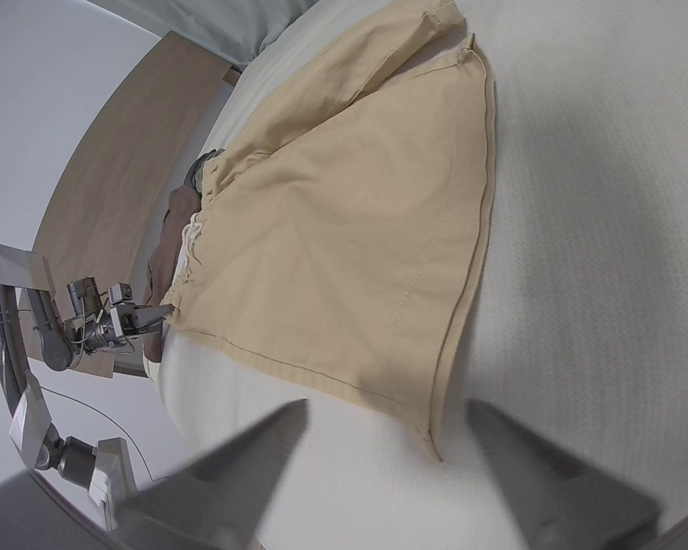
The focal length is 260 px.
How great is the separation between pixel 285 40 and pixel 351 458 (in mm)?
1125

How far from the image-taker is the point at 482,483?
3.07 inches

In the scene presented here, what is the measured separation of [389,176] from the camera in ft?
0.49

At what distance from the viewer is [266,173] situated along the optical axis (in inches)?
10.37

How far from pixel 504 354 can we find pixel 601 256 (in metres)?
0.06

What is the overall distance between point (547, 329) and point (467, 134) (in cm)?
10.8

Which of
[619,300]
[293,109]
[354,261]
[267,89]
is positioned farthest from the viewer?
[267,89]

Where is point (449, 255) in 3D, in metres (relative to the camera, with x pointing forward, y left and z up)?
(0.113, -0.048, 0.009)

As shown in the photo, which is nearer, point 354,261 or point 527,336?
point 527,336

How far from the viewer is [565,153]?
8.2 cm

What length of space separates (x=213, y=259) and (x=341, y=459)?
310mm

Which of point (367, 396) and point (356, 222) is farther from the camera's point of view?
point (356, 222)

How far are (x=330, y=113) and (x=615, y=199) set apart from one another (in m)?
0.22

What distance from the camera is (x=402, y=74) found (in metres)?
0.17

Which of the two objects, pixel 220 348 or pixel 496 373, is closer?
pixel 496 373

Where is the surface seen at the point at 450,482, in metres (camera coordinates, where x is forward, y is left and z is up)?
(0.087, -0.042, -0.090)

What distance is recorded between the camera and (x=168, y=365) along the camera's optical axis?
0.47 metres

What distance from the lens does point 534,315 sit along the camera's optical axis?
83 millimetres

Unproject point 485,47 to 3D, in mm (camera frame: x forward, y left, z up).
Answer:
(125, -92, 159)

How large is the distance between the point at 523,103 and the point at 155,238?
1122mm

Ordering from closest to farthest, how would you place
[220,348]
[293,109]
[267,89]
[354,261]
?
[354,261] → [293,109] → [220,348] → [267,89]

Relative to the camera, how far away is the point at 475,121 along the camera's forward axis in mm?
118

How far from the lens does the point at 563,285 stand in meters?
0.08
